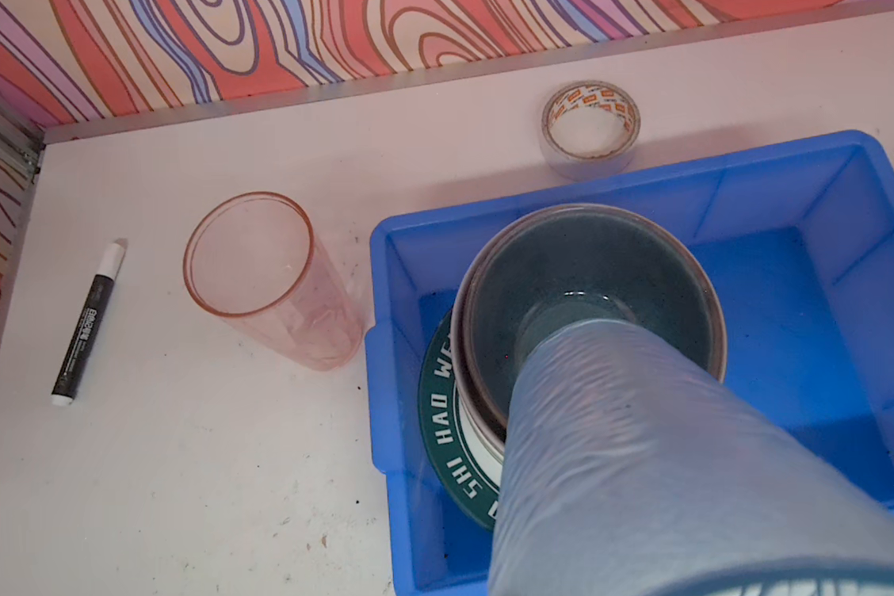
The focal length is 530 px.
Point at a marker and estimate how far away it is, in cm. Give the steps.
Location: (89, 321)
Edges: (58, 405), (119, 240)
Span in the image = sqrt((119 - 58)^2 + (405 - 240)^2) = 176 px
Real span: about 14.9 cm
Distance from the camera = focal length * real span / span in the image = 530 * 14.9 / 176 = 44.9 cm
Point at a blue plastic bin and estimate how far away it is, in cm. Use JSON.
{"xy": [855, 331], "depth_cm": 40.5}
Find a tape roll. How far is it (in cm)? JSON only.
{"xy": [590, 116], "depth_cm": 52.0}
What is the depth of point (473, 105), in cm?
53.9
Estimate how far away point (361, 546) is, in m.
0.401
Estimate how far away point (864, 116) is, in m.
0.495
